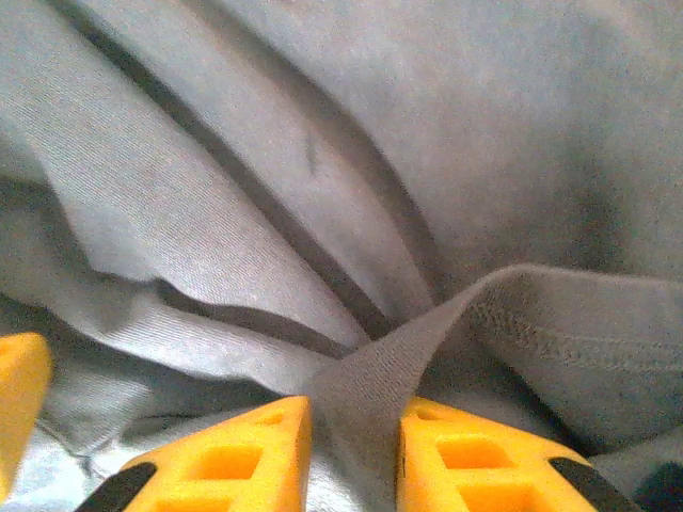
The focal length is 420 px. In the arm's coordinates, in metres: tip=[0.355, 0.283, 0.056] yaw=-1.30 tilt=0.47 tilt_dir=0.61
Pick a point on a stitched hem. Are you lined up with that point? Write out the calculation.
Stitched hem: pixel (566, 341)
Spot straight below the gripper: (349, 414)
Error right in the picture ≈ 0.050 m
Error up in the picture ≈ 0.015 m
Picture right, in the arm's axes = (cos(yaw), sin(yaw)) = (cos(-1.30), sin(-1.30)) = (0.267, -0.964)
Picture up, in the arm's axes = (-sin(yaw), cos(yaw)) = (0.964, 0.267)
Move = error right × picture right + error up × picture up = 0.050 × (0.267, -0.964) + 0.015 × (0.964, 0.267) = (0.028, -0.044) m
Goal = tip + move = (0.355, 0.283) + (0.028, -0.044) = (0.383, 0.239) m
Distance to move = √(0.028² + (-0.044)²) = 0.052 m
Lined up (within 0.02 m)? 0.052 ≥ 0.02, so no
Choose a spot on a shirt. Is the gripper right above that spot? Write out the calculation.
Shirt: pixel (406, 353)
Spot straight below the gripper: (349, 414)
Error right in the picture ≈ 0.014 m
Error up in the picture ≈ 0.016 m
Picture right, in the arm's axes = (cos(yaw), sin(yaw)) = (cos(-1.30), sin(-1.30)) = (0.267, -0.964)
Picture up, in the arm's axes = (-sin(yaw), cos(yaw)) = (0.964, 0.267)
Move = error right × picture right + error up × picture up = 0.014 × (0.267, -0.964) + 0.016 × (0.964, 0.267) = (0.019, -0.009) m
Goal = tip + move = (0.355, 0.283) + (0.019, -0.009) = (0.374, 0.274) m
Distance to move = √(0.019² + (-0.009)²) = 0.021 m
Lined up (within 0.02 m)? 0.021 ≥ 0.02, so no
